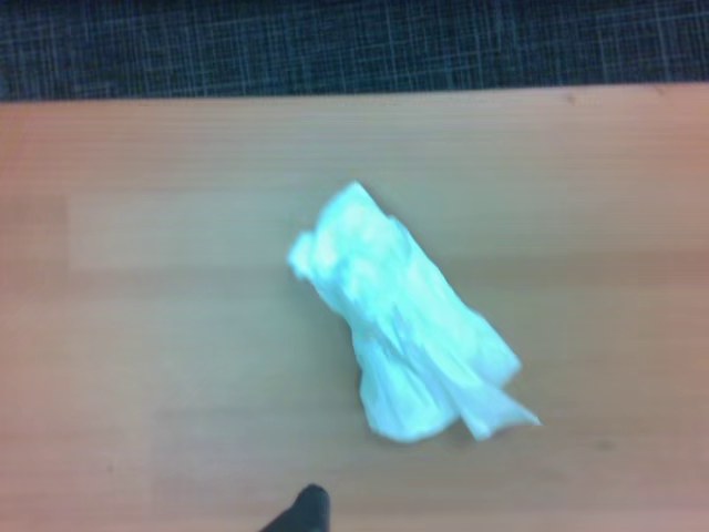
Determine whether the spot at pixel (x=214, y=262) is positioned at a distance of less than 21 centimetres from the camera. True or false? False
